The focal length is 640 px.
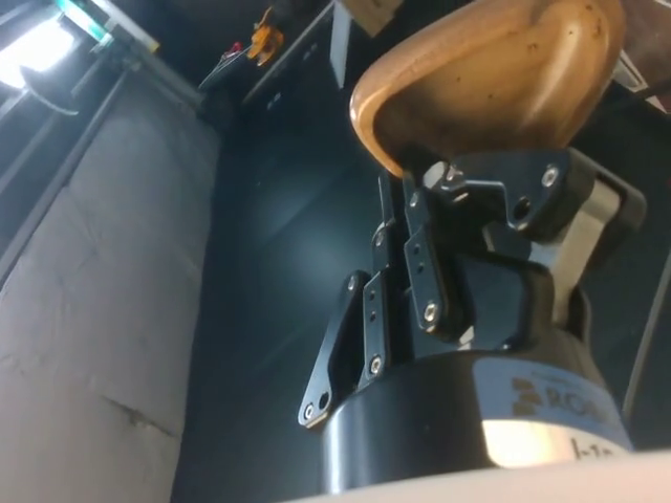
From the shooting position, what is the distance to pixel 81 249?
261.3 cm

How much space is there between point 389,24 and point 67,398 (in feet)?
7.49

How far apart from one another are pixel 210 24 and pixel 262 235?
2.13m

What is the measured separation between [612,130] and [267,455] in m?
1.30

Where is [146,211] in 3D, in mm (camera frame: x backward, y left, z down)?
(-3190, 955, -256)

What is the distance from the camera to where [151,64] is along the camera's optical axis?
432.1 cm

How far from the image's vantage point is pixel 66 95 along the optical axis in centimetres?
337.2

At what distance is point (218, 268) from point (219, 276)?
3.00 inches

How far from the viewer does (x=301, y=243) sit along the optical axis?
8.561 feet

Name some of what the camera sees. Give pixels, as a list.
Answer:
- cup [493, 73]

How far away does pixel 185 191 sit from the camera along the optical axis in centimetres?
365.7

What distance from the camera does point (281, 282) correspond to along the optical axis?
2.53 metres

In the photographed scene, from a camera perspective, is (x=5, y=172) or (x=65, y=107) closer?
(x=5, y=172)

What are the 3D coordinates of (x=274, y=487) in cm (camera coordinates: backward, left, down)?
(-179.3, 17.8, 63.1)

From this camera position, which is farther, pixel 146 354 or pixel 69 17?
pixel 69 17

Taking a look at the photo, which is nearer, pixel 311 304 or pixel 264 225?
pixel 311 304

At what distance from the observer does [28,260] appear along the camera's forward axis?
2.35 m

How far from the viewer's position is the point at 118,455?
6.728 ft
